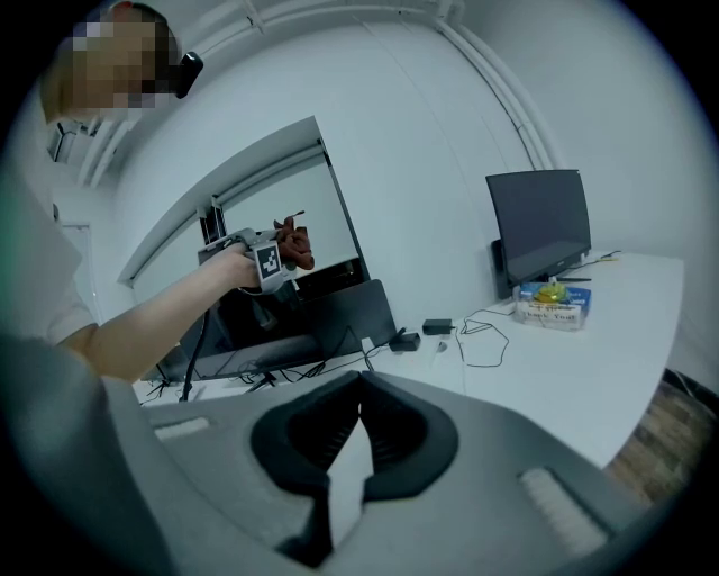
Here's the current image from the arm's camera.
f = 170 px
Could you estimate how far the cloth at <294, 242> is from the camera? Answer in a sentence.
From the lens, the cloth at <294, 242> is about 33.6cm away.
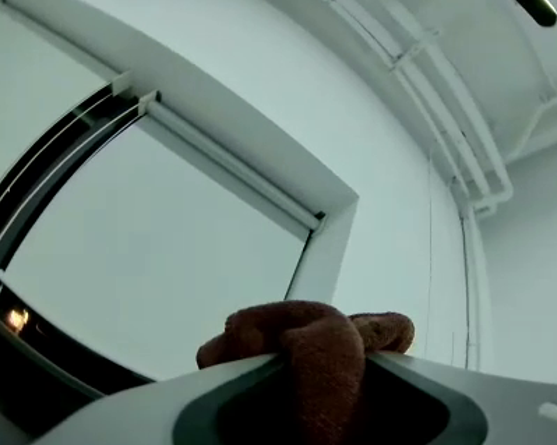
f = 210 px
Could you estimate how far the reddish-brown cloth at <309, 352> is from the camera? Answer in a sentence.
From the lens, the reddish-brown cloth at <309, 352> is about 8.7cm away.
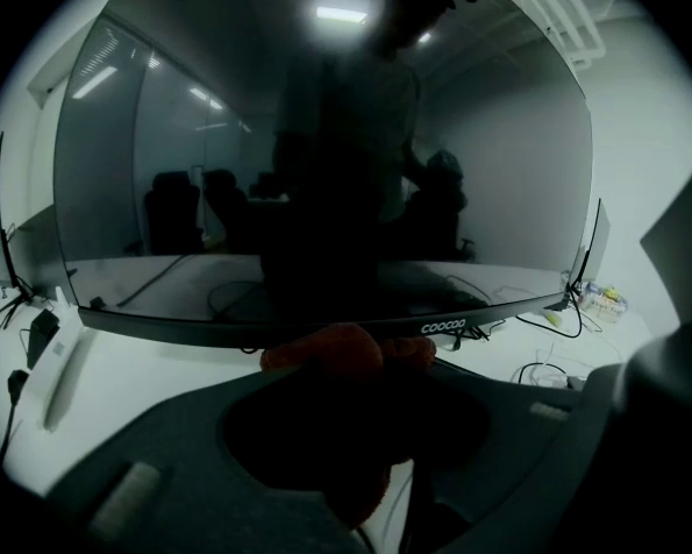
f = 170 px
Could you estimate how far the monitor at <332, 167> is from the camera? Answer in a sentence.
From the lens, the monitor at <332, 167> is about 6.5cm away.
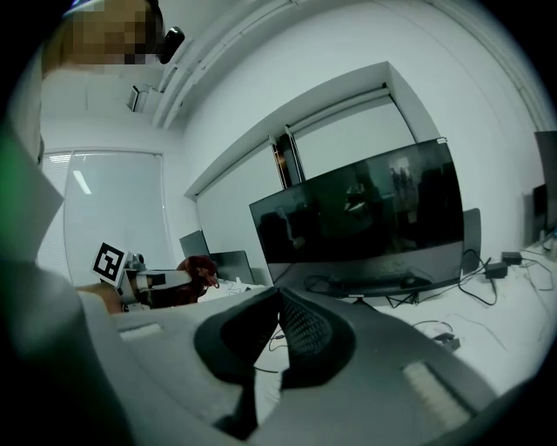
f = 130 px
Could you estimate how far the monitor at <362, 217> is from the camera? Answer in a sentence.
From the lens, the monitor at <362, 217> is about 28.5cm away.
